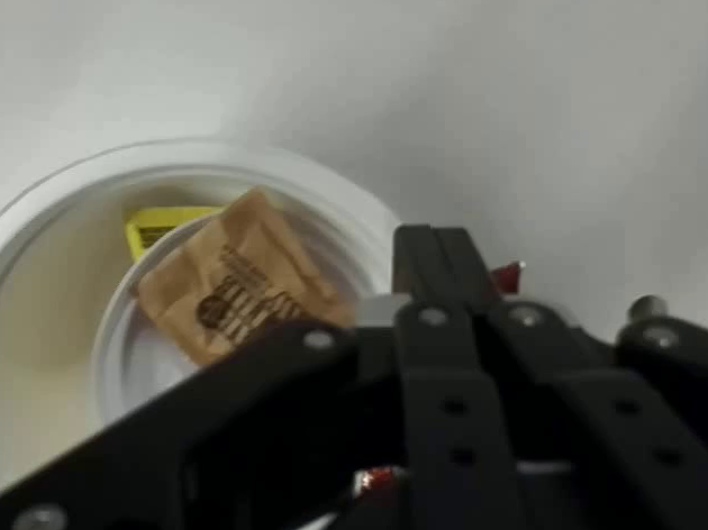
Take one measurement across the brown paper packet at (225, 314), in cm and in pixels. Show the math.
Actual span ~ 4.6 cm
Opposite edges: (180, 351), (307, 249)
Apparent span = sqrt((307 - 180)**2 + (351 - 249)**2) = 163 px
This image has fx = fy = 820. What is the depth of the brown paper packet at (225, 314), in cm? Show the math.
Depth = focal length * actual span / apparent span = 820 * 4.6 / 163 = 23.1 cm
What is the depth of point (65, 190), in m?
0.217
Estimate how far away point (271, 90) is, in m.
0.268
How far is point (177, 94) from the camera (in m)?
0.267
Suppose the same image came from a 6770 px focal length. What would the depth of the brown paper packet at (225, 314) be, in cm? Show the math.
Depth = focal length * actual span / apparent span = 6770 * 4.6 / 163 = 191.1 cm
